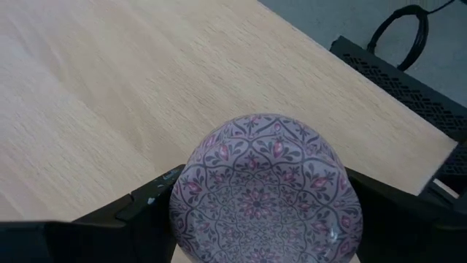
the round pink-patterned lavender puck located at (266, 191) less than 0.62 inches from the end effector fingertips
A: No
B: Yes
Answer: A
